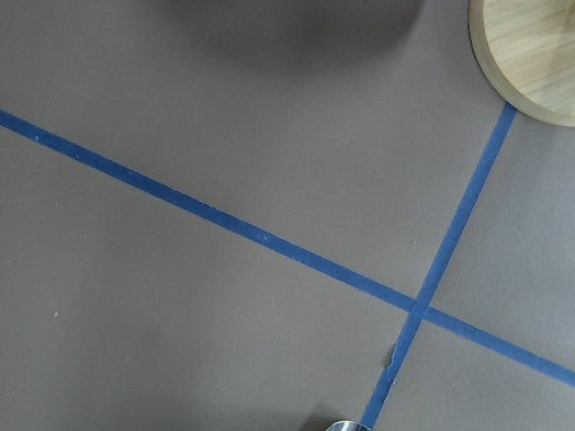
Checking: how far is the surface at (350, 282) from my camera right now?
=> Approximately 14.0 in.
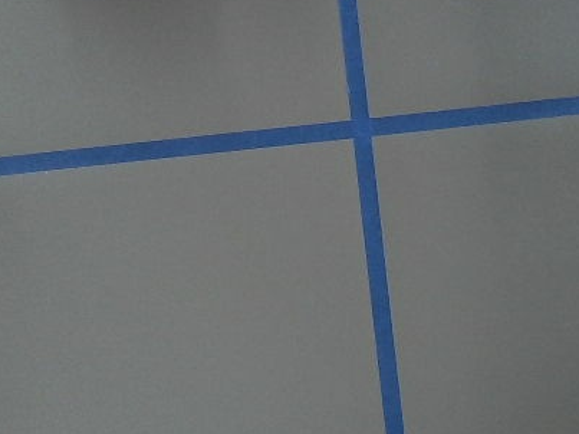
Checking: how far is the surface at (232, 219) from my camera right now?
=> Approximately 14.3 in.
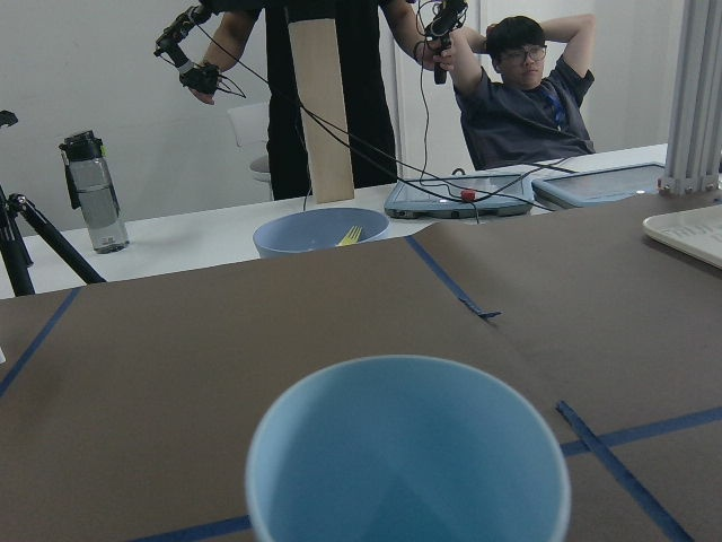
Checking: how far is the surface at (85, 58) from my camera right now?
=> Approximately 84.6 in.
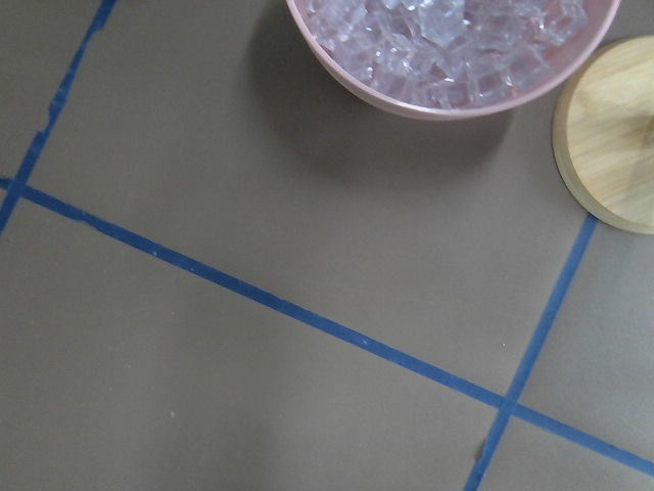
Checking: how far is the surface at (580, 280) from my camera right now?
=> Approximately 14.2 in.
